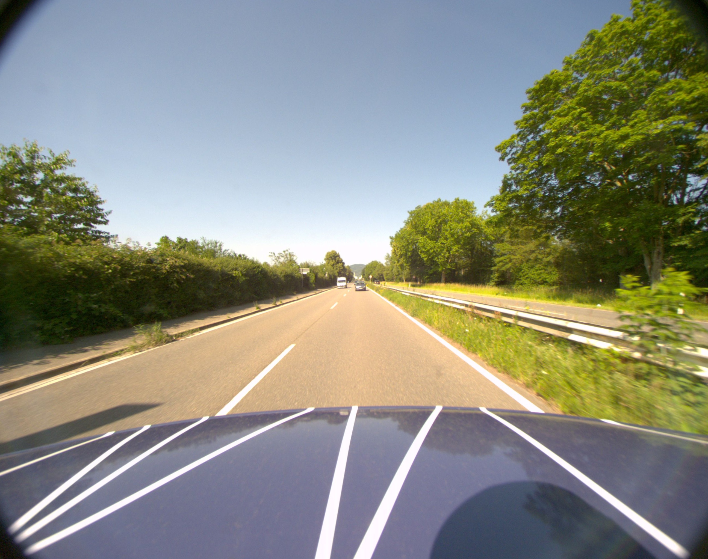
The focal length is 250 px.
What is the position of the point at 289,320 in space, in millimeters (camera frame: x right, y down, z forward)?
(-2923, 1696, 11067)

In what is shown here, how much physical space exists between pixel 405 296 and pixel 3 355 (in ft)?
48.8

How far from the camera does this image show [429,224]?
146ft

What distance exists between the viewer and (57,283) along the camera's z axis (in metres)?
6.94

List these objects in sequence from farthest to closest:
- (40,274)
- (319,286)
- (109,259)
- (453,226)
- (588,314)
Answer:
(319,286) > (453,226) > (588,314) > (109,259) > (40,274)

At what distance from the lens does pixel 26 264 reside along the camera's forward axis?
6.10 metres

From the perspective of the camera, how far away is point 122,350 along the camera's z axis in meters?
6.30

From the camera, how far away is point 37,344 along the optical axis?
6153 millimetres

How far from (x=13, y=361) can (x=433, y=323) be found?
10171 millimetres

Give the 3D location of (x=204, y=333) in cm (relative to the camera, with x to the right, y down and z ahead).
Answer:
(-546, 184, 901)

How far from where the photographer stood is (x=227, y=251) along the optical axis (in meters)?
18.6

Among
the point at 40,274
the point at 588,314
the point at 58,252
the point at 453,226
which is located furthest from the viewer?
the point at 453,226

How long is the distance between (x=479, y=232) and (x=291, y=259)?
107 ft

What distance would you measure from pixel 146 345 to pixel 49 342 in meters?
2.44

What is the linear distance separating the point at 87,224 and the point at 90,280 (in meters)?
4.35

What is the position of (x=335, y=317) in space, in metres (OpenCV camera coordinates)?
(-0.94, 1.60, 11.46)

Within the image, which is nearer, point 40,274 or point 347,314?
point 40,274

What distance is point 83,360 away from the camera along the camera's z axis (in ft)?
18.6

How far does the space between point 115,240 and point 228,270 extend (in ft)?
21.0

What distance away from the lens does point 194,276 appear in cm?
1238

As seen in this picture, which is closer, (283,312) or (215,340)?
(215,340)

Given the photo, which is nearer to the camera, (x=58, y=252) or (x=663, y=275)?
(x=58, y=252)

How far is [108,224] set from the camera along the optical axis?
10362 millimetres
